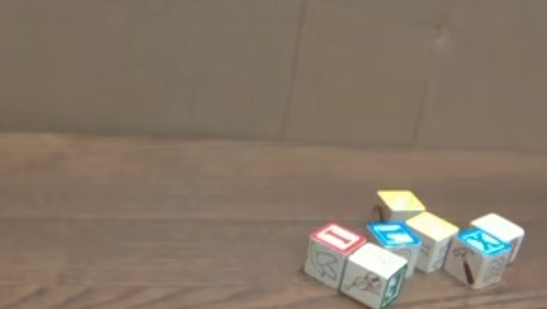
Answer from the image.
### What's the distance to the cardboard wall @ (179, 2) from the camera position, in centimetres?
Approx. 57.5 centimetres.

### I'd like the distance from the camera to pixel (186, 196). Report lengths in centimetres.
Approx. 50.9 centimetres.

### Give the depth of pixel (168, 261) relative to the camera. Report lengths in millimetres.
Approx. 420 millimetres.

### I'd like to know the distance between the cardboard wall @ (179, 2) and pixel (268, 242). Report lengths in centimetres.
Approx. 25.3 centimetres.

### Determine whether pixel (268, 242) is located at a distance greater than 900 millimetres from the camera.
No.

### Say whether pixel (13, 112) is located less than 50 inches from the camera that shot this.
Yes.

